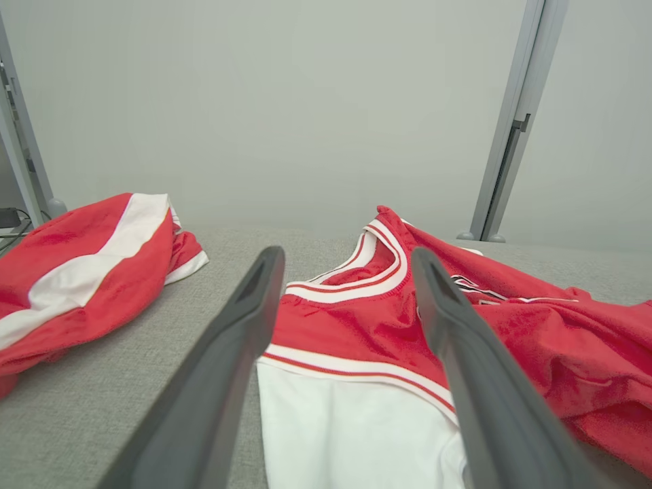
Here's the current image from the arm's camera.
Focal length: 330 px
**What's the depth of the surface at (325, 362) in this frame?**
230 mm

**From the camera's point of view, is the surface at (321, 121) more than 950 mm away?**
no

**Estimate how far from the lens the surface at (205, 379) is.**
68 mm

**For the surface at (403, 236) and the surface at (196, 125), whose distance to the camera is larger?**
the surface at (196, 125)

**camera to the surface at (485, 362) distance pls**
64 mm

